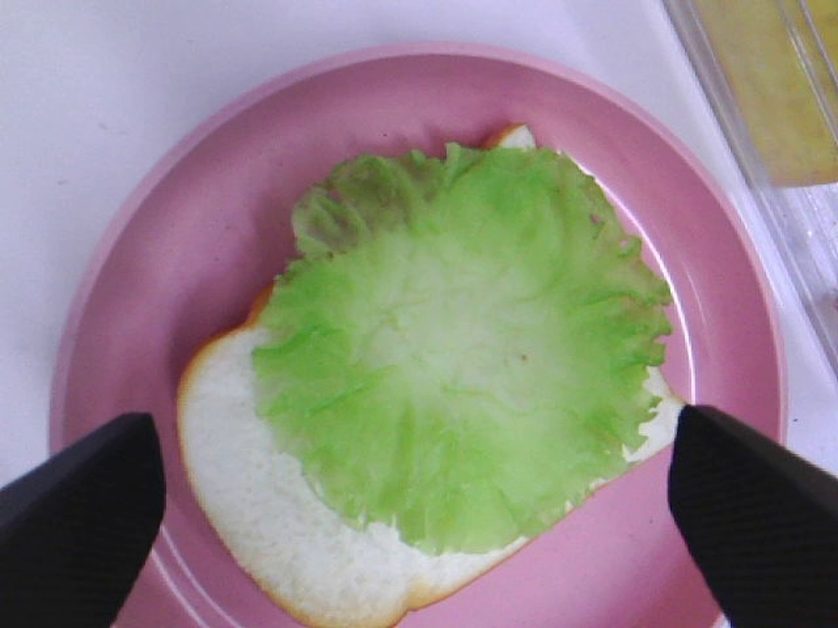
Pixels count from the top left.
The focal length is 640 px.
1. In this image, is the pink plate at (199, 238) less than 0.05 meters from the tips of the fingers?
no
